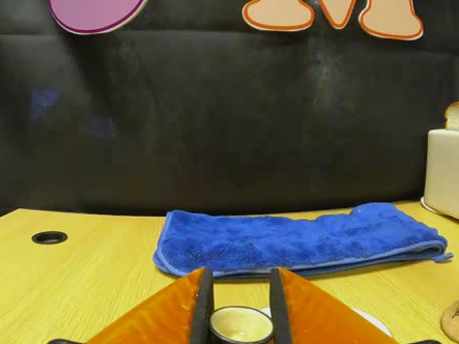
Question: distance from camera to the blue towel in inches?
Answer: The blue towel has a depth from the camera of 13.4 inches.

